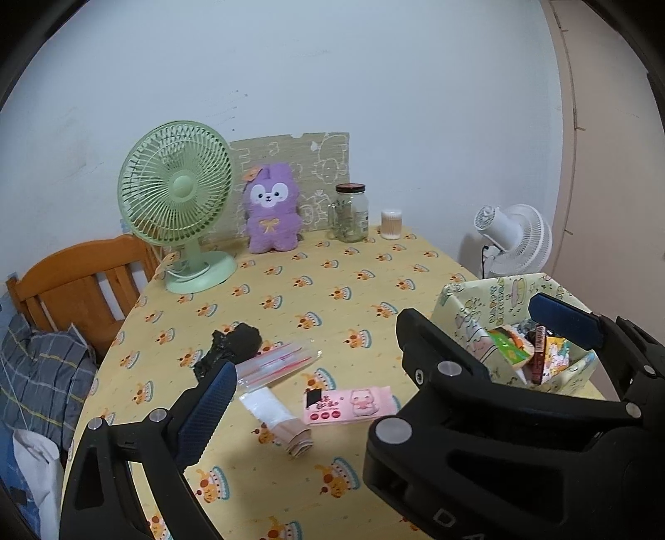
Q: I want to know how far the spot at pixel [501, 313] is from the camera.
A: Maybe 28 cm.
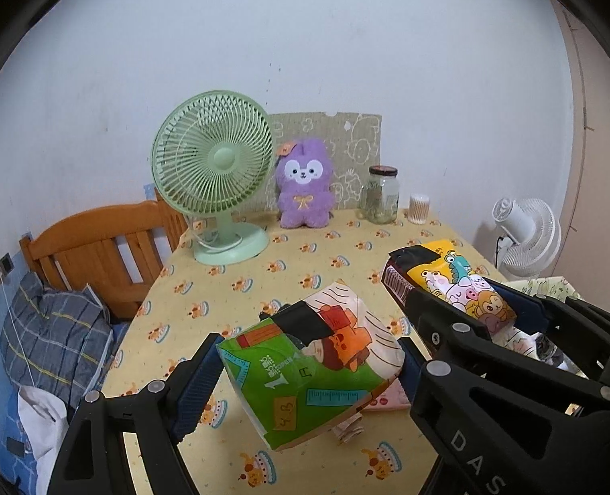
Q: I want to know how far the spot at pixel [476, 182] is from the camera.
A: Maybe 68 cm.
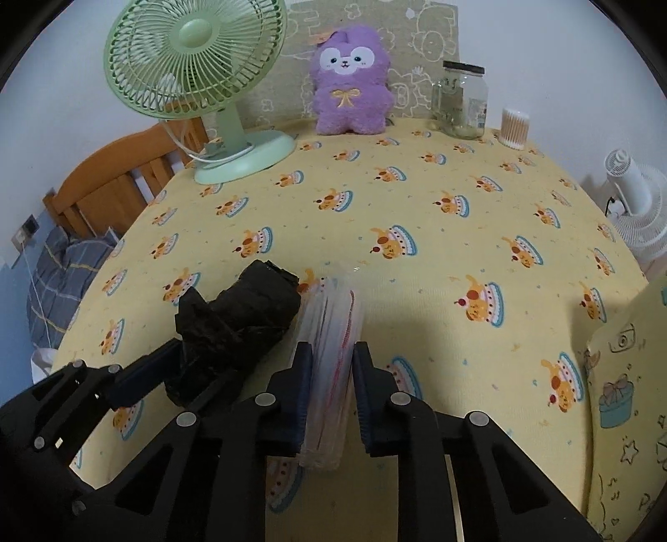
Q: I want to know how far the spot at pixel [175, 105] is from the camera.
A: Maybe 19 cm.
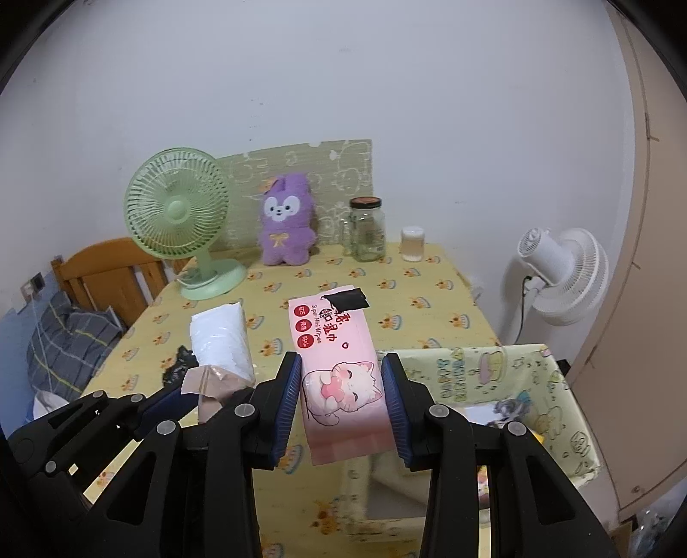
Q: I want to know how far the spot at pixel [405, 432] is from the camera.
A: Maybe 7 cm.
